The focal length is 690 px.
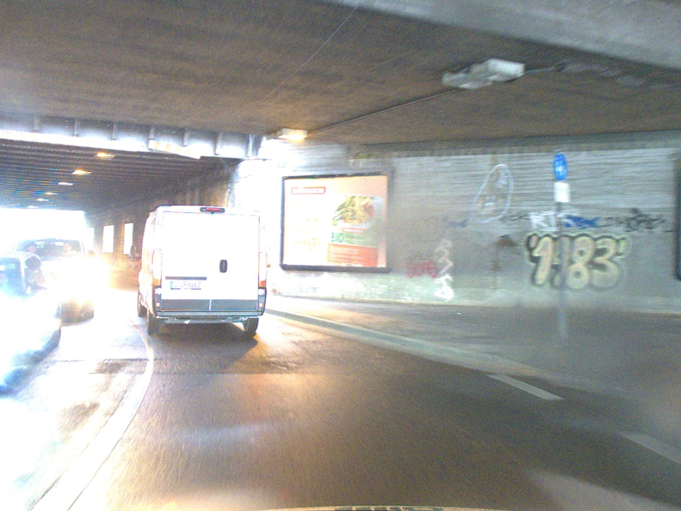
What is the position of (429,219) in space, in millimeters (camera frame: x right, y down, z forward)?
(2499, -952, 19282)

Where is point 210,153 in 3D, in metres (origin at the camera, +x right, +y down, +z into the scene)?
(-4.65, -3.48, 24.57)

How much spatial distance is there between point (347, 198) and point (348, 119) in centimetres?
470

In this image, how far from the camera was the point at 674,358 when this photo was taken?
9400mm

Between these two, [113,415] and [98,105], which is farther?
[98,105]

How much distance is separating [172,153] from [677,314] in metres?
16.4

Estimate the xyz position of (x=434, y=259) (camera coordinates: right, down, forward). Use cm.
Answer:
(262, 12, 1917)

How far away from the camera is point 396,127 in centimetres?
1672

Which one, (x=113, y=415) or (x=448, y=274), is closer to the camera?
(x=113, y=415)

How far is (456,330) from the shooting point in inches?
502

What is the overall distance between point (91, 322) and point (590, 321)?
35.3 ft

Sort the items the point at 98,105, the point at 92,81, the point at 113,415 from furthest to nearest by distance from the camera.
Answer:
the point at 98,105 > the point at 92,81 > the point at 113,415

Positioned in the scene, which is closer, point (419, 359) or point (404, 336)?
point (419, 359)

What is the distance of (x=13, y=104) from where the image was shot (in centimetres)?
1472

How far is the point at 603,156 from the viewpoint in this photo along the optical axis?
17016 millimetres

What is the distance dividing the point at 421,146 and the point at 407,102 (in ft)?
18.0

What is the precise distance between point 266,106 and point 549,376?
27.8ft

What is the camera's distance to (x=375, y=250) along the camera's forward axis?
2003 cm

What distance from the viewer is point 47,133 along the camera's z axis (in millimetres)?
21925

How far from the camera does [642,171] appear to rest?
1625 cm

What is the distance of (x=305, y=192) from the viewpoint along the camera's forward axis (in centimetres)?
2125

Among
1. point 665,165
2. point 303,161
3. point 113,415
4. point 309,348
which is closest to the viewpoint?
point 113,415

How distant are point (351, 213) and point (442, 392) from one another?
42.4 feet
